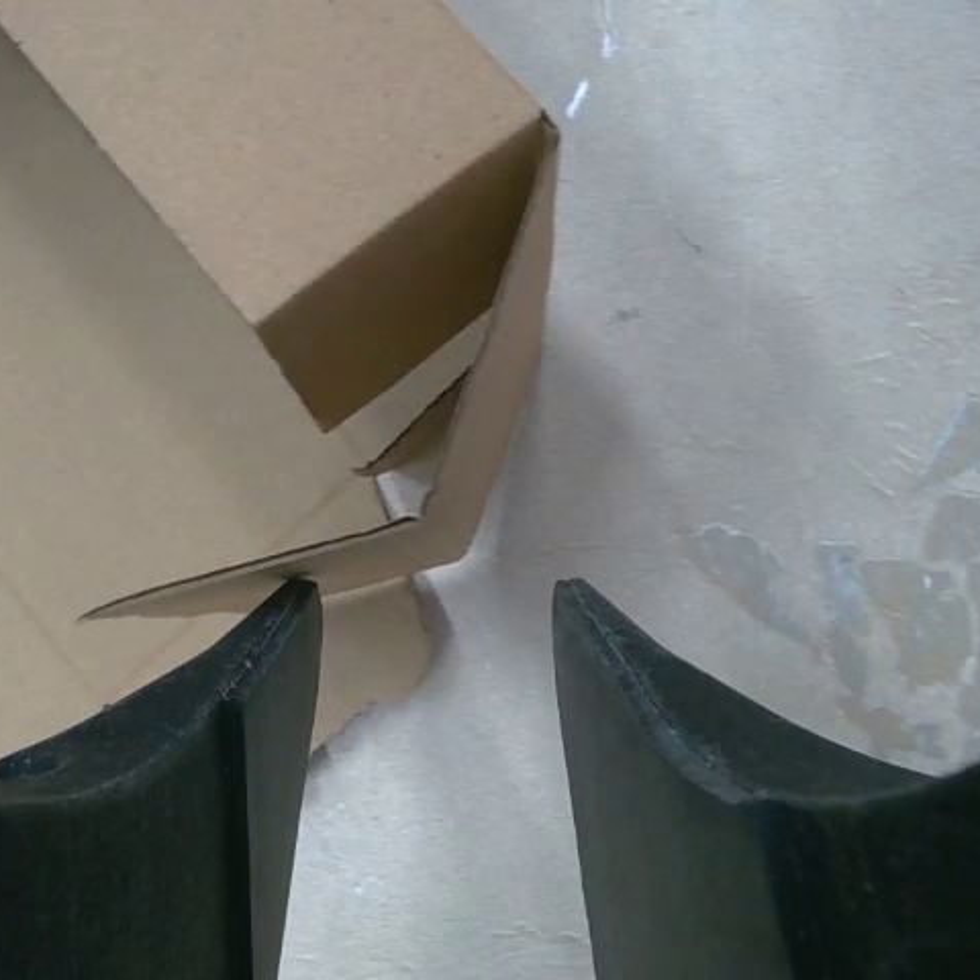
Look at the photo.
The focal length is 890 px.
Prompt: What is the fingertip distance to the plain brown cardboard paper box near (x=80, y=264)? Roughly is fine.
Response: 0.14 m

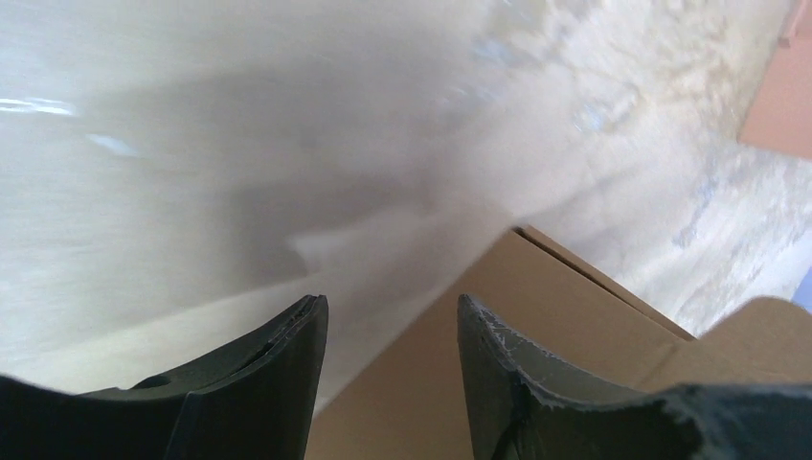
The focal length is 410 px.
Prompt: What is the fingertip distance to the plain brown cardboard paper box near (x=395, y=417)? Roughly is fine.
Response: 0.06 m

